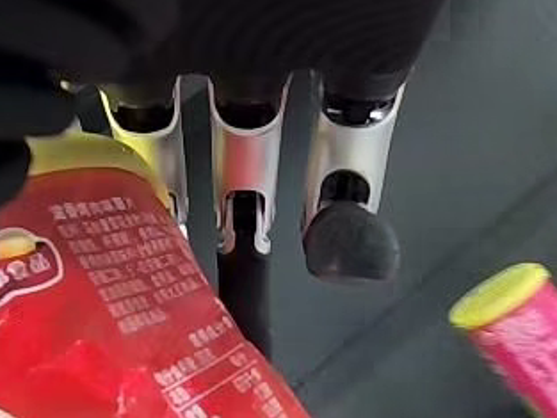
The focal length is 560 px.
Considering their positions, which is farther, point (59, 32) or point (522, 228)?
point (522, 228)

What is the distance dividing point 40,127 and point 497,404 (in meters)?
0.547

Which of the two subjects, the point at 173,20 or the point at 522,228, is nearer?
the point at 173,20

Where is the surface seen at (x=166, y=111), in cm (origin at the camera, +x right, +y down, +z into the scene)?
(-2.8, -2.4, 14.0)

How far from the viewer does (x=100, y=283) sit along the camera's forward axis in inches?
3.85

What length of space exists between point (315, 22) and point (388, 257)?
0.229 ft

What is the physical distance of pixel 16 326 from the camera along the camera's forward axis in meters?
0.088

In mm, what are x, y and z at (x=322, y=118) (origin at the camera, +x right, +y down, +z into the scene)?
(9, -19, 125)

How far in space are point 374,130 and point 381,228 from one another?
2.2cm

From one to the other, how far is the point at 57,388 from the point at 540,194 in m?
0.568

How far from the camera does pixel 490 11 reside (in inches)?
23.84

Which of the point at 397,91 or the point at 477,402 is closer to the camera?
the point at 397,91

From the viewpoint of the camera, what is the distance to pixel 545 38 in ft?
2.003

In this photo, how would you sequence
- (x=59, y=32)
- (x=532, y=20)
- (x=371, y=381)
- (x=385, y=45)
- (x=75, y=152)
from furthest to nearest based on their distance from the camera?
(x=532, y=20), (x=371, y=381), (x=75, y=152), (x=385, y=45), (x=59, y=32)

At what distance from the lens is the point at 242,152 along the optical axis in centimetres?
13.8

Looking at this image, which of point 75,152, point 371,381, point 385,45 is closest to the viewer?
point 385,45

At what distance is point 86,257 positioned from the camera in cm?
10.0

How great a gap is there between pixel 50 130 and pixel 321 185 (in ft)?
0.261

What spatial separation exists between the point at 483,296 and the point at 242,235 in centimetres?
28.1

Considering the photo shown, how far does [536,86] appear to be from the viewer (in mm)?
597

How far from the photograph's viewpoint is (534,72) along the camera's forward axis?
0.600m

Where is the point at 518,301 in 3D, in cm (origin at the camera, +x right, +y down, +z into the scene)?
(14.5, 5.7, 35.2)

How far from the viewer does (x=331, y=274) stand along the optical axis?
126 mm
